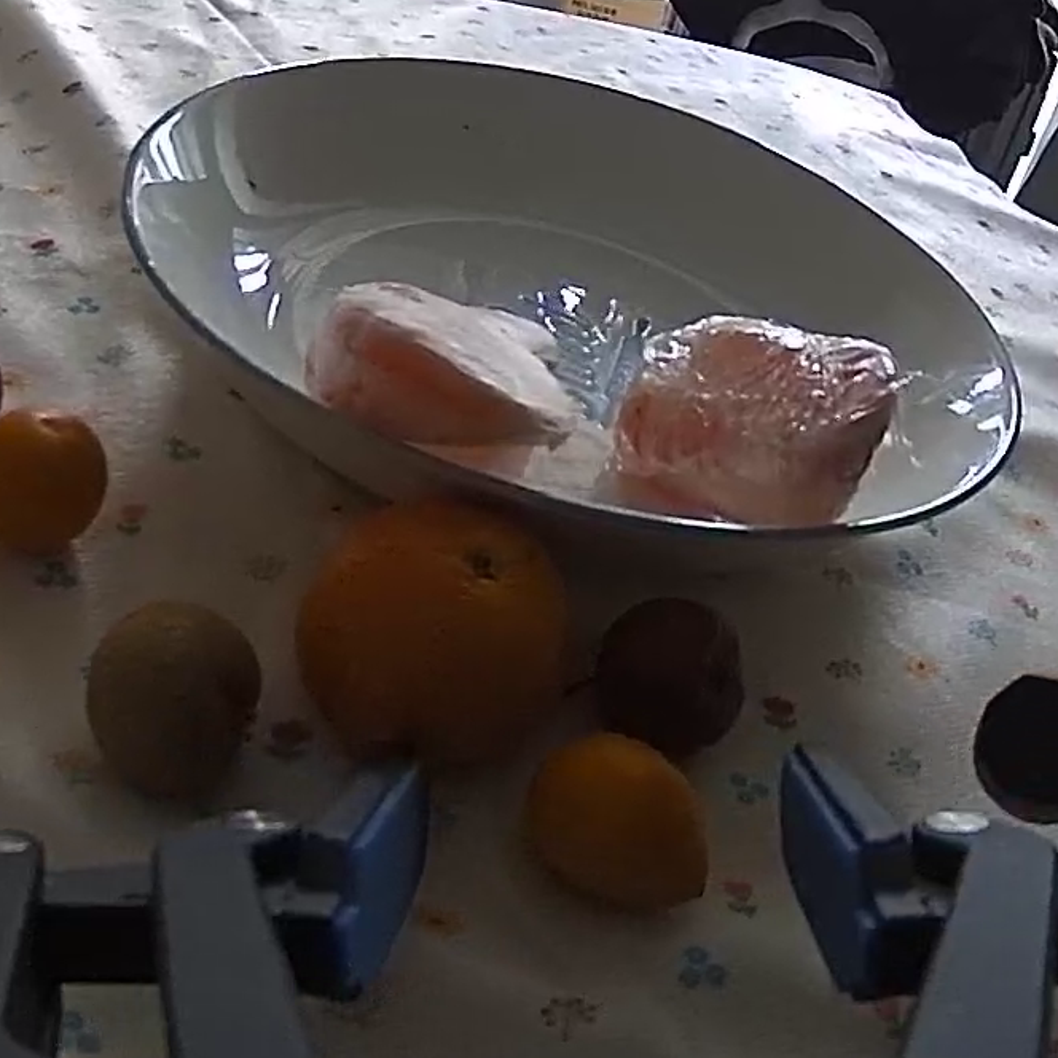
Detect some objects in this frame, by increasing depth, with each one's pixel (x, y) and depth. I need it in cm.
- small orange fruit: [607, 816]; 16.4 cm
- orange: [434, 630]; 16.6 cm
- wrapped pink meat: [413, 365]; 17.7 cm
- wrapped pink meat: [757, 423]; 20.3 cm
- white bowl: [606, 215]; 32.9 cm

